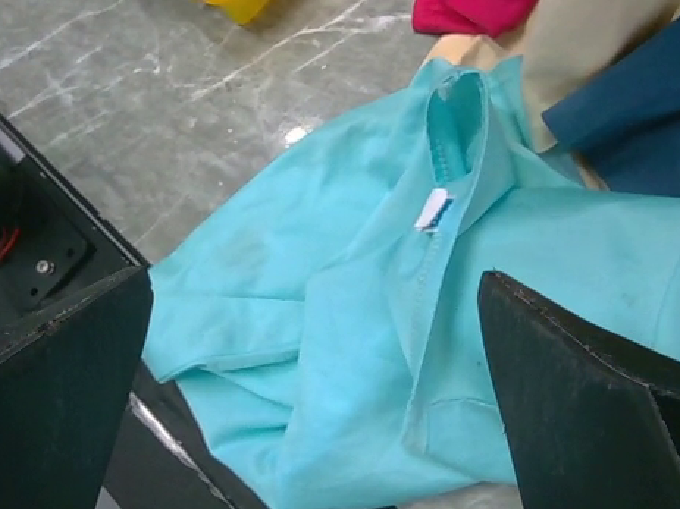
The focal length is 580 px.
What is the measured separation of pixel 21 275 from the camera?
0.447 metres

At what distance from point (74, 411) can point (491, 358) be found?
0.092 m

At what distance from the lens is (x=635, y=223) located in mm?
308

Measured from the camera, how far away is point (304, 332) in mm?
355

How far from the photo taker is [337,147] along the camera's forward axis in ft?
1.373

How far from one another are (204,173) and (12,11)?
28.3cm

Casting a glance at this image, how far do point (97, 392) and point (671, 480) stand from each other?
0.102 metres

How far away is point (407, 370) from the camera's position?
332mm

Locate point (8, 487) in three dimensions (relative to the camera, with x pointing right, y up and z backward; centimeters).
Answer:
(-5.1, -3.6, -8.9)

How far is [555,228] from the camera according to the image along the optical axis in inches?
12.29

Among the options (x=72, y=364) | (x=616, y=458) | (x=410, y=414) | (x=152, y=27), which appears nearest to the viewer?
(x=616, y=458)

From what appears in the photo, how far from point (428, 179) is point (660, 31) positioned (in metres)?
0.146

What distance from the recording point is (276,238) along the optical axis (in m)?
0.408

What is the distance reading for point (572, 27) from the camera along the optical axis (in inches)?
11.02

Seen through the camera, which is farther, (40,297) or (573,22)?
(40,297)

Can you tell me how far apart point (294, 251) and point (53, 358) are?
0.994 ft

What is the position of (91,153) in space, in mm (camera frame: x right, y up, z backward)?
(-208, 85, -474)

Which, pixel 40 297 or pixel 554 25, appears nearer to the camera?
pixel 554 25

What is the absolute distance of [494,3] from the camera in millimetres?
407

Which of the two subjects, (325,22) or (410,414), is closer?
(410,414)

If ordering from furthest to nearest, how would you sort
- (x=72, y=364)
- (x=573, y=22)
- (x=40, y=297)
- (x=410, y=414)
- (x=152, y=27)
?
1. (x=152, y=27)
2. (x=40, y=297)
3. (x=410, y=414)
4. (x=573, y=22)
5. (x=72, y=364)

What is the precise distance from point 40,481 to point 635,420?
92mm

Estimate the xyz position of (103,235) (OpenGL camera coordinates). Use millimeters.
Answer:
(-186, 15, -451)
